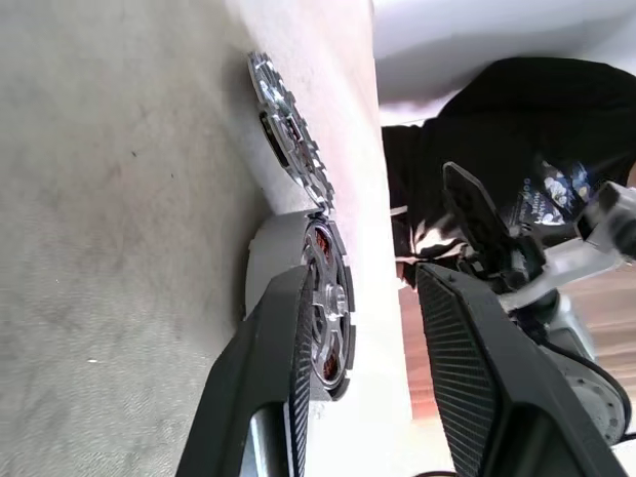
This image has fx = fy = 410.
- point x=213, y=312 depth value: 5.8 inches
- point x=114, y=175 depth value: 4.3 inches
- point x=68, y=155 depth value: 3.8 inches
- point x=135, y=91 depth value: 4.8 inches
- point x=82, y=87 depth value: 4.1 inches
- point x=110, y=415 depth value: 4.0 inches
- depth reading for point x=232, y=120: 7.0 inches
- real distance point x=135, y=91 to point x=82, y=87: 0.8 inches
